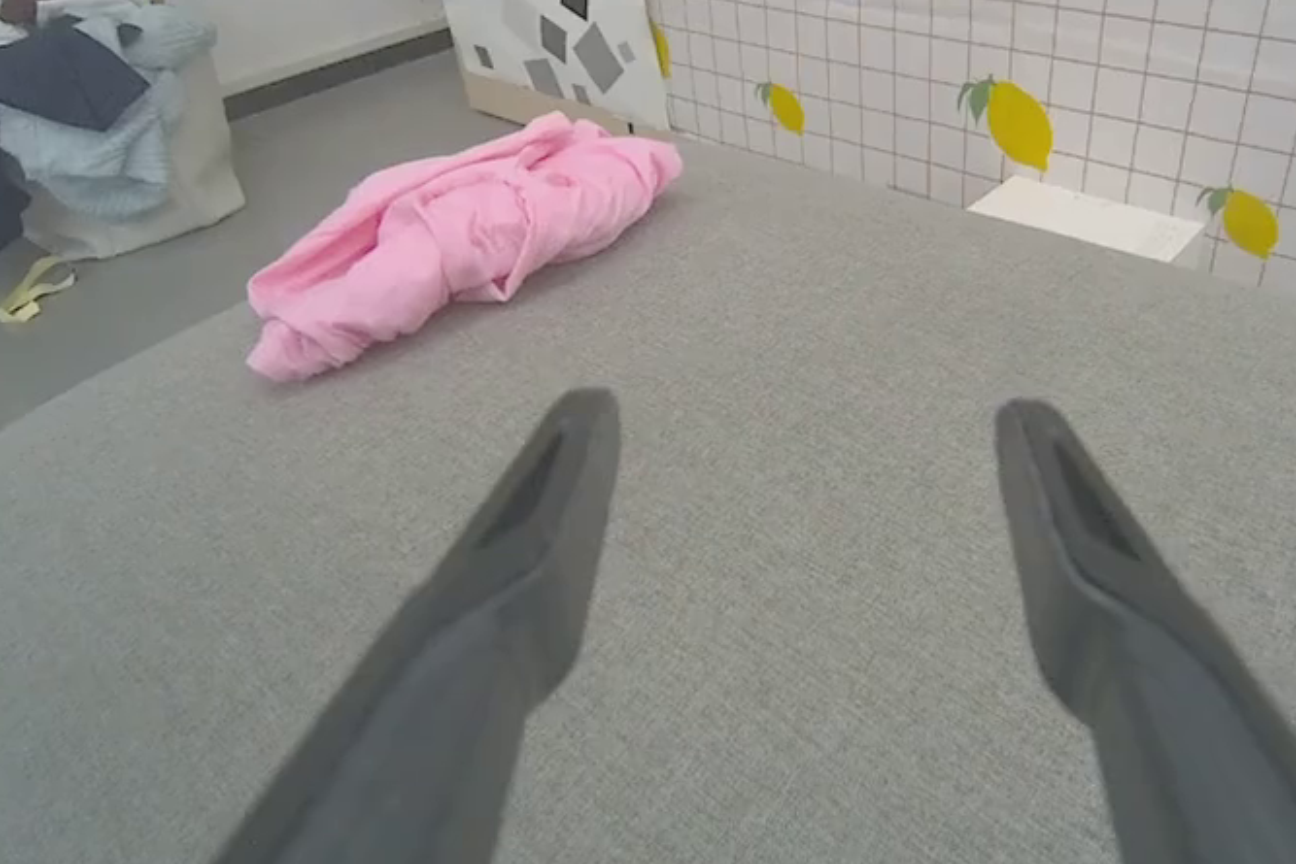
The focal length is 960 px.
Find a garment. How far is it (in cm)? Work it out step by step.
Location: (457, 222)
Edge pixels: (255, 309), (671, 146)
Size in the image = √((671 - 255)² + (309 - 146)²) = 447 px
True size ≈ 23.2 cm
Distance from the camera = focal length · true size / size in the image = 960 · 23.2 / 447 = 49.8 cm
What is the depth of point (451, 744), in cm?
7.2
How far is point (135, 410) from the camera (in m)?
0.452
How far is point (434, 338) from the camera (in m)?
0.464
